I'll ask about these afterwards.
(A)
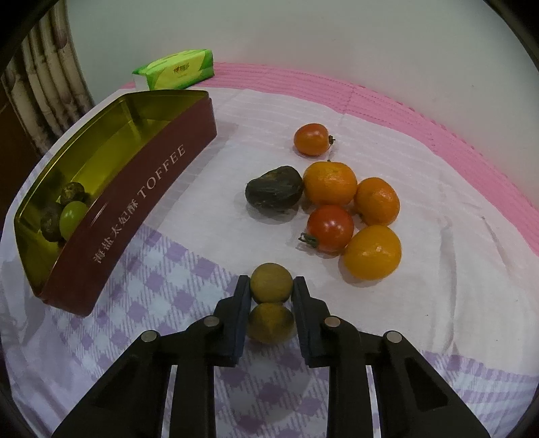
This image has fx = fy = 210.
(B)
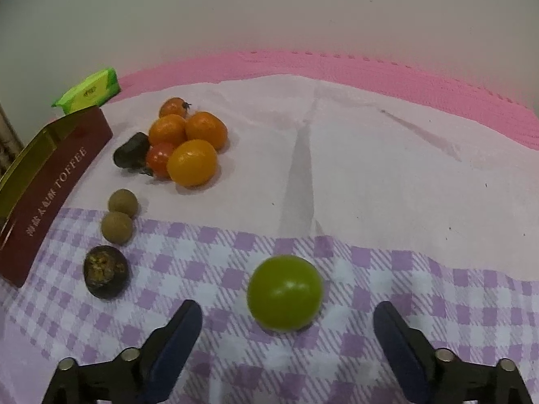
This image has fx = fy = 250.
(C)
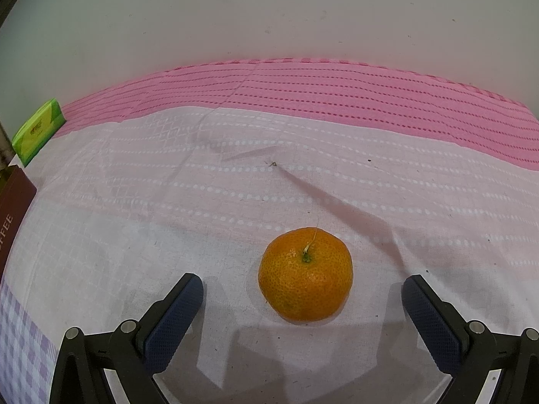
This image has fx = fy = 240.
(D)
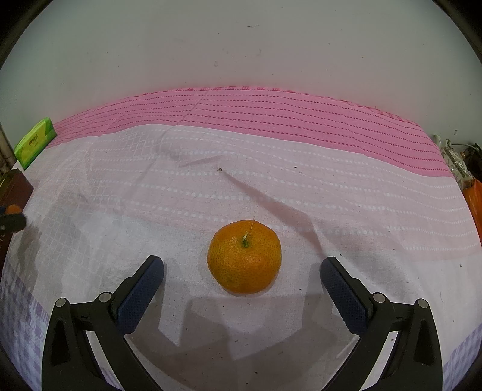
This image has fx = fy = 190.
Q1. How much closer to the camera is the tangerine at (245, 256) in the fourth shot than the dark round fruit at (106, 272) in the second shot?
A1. 1.5 inches

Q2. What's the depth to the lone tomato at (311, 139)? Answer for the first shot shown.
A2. 6.8 inches

